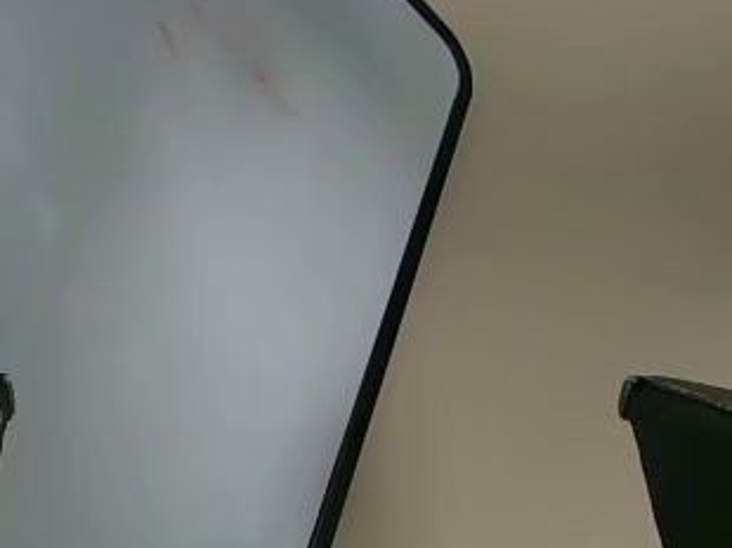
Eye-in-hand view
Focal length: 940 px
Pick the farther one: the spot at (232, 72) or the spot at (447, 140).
The more distant is the spot at (447, 140).

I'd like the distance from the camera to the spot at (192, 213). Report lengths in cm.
About 19.8 centimeters.

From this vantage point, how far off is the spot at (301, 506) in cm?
20.1 centimeters.

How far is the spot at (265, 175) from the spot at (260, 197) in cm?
About 0.6 centimeters.

